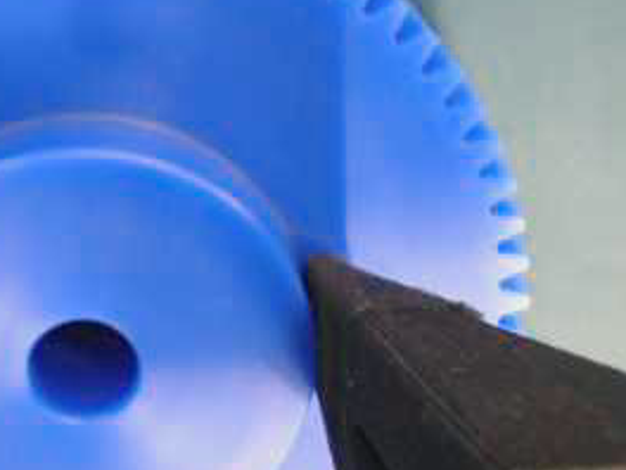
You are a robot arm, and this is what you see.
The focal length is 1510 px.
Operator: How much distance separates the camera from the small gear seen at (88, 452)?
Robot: I'd say 0.167m.
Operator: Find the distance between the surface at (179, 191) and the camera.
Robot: The camera is 0.156m from the surface at (179, 191).
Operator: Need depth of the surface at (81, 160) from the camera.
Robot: Looks like 0.154m.
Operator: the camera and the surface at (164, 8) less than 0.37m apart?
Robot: Yes.
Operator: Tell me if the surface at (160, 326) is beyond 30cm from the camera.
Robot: No.
